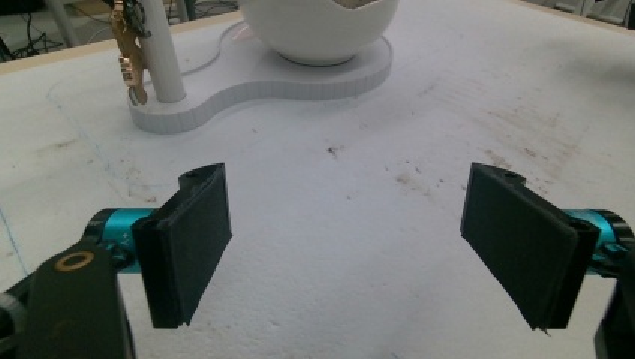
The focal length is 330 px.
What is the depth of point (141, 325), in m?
0.134
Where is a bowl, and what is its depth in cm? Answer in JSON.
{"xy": [318, 32], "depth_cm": 23.9}
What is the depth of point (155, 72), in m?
0.217
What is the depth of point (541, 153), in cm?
23.8
